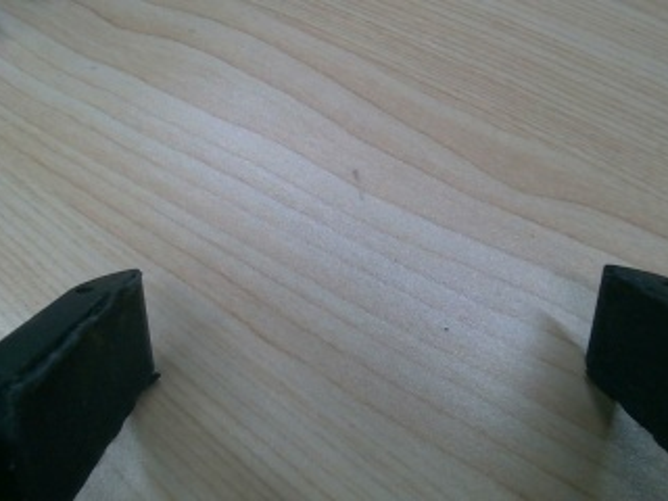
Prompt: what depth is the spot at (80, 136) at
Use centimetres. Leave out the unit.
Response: 12.3

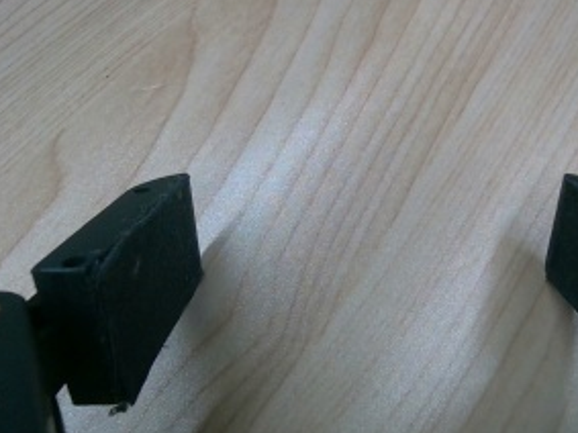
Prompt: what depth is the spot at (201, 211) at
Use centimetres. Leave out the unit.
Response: 10.9

